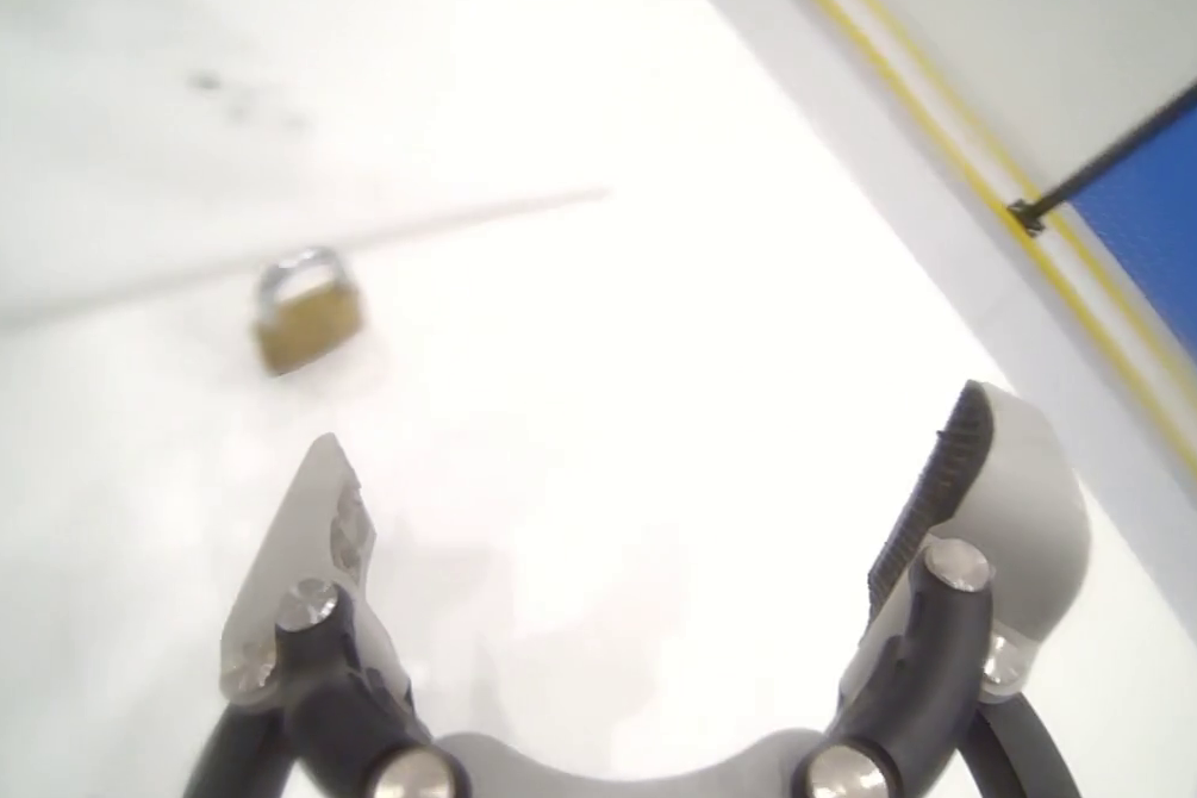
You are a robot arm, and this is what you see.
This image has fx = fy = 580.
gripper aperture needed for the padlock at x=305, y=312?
Approx. 4.0 cm.

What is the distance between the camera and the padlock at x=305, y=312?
Approx. 22.0 cm.

